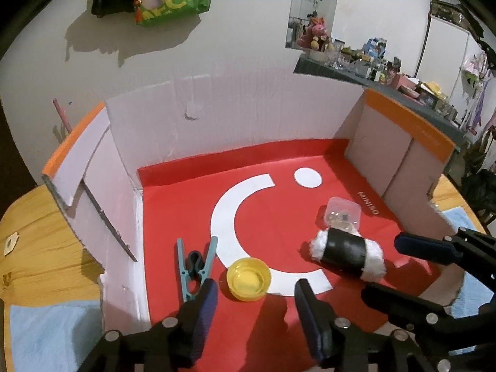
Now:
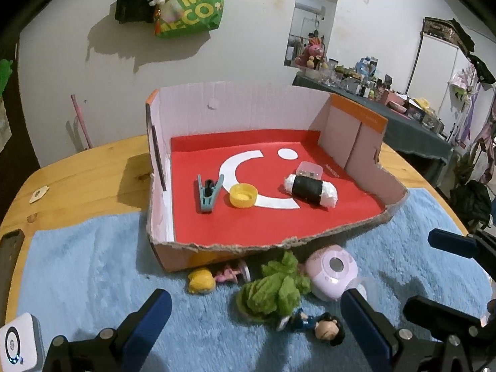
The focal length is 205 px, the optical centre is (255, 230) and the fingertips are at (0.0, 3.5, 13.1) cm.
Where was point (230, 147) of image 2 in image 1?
[227, 171]
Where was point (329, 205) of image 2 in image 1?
[374, 280]
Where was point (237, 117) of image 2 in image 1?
[232, 127]
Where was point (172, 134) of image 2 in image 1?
[138, 164]
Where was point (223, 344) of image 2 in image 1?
out of view
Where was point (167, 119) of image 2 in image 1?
[126, 143]
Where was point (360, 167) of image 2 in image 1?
[407, 201]
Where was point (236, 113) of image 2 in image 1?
[230, 121]
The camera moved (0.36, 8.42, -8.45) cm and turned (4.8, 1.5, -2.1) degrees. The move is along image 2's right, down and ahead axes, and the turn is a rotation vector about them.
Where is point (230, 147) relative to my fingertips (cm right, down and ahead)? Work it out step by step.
In image 1: (227, 171)
Lens distortion: too large to triangulate
Estimated depth ≈ 30.5 cm
Right of the camera ≈ -3.8 cm
Down from the camera ≈ -13.2 cm
From the fingertips = (right, down, depth) − fingertips = (-3.8, -13.2, 30.5) − (0.0, 3.5, 13.1) = (-3.8, -16.7, 17.4) cm
Between the fingers? no
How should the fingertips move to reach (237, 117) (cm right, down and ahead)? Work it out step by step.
In image 1: (232, 127)
Lens distortion: too large to triangulate
Estimated depth ≈ 27.6 cm
Right of the camera ≈ -2.7 cm
Down from the camera ≈ -17.1 cm
From the fingertips = (right, down, depth) − fingertips = (-2.7, -17.1, 27.6) − (0.0, 3.5, 13.1) = (-2.7, -20.6, 14.5) cm
Between the fingers? no
